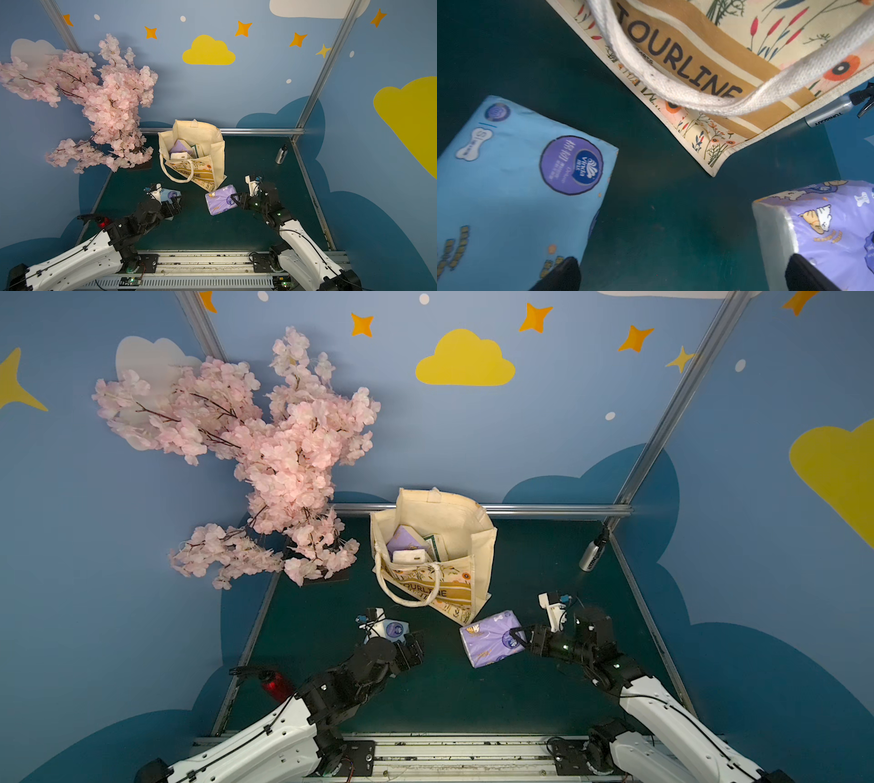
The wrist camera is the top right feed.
Is the light blue pack at (495, 196) positioned less than 10 inches from the arm's fingertips?
A. Yes
B. No
A. Yes
